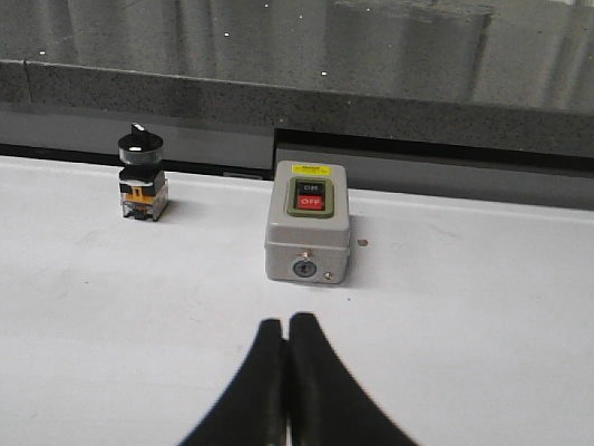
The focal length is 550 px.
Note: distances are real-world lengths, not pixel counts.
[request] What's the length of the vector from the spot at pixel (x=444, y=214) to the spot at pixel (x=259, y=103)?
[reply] It comes to 19.1 cm.
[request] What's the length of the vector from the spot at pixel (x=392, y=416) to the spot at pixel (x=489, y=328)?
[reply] It comes to 10.6 cm.
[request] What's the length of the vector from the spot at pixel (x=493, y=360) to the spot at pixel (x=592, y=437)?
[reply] It comes to 6.4 cm.
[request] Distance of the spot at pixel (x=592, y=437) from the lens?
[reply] Approximately 30.3 cm.
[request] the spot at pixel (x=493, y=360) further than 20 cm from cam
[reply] yes
